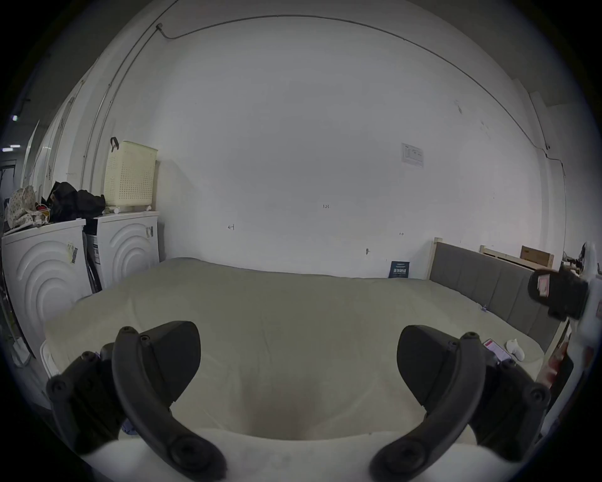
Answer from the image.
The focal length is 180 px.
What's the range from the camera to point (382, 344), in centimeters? about 49.1 cm
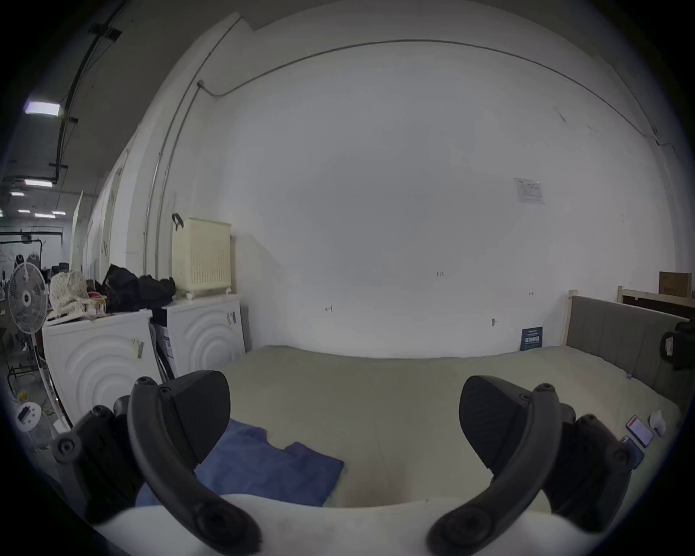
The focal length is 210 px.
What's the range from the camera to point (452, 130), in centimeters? about 97.6 cm
